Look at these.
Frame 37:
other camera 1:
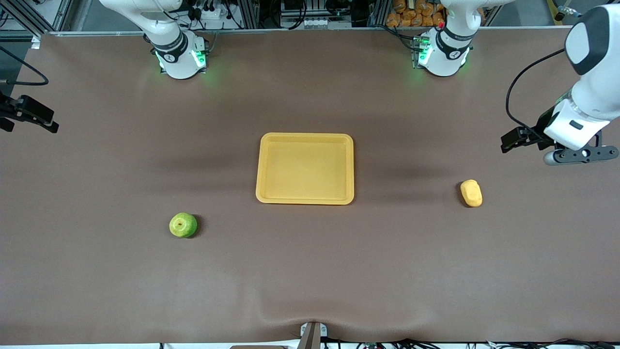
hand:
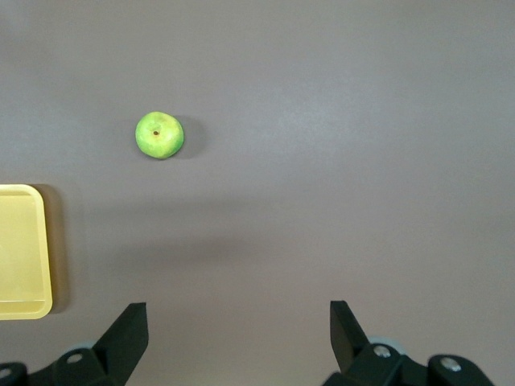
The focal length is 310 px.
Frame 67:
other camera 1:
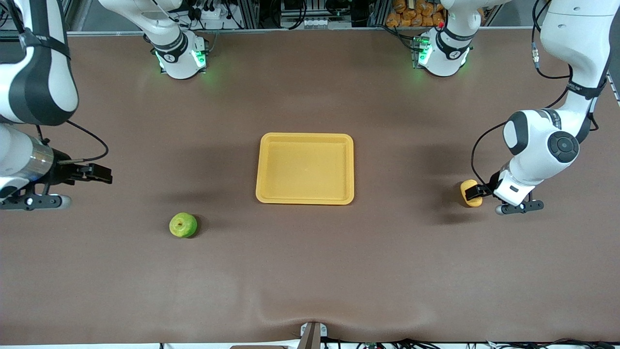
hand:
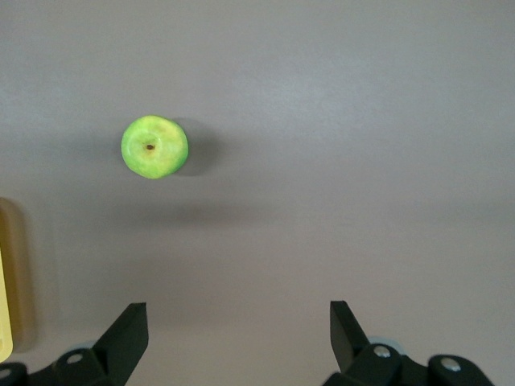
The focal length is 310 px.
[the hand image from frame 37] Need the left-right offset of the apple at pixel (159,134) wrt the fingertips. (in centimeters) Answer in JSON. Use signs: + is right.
{"right_cm": -15.5}
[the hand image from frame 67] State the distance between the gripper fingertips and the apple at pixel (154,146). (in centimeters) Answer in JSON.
{"result_cm": 26.9}
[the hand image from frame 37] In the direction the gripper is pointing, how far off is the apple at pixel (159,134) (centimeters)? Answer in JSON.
{"result_cm": 38.1}
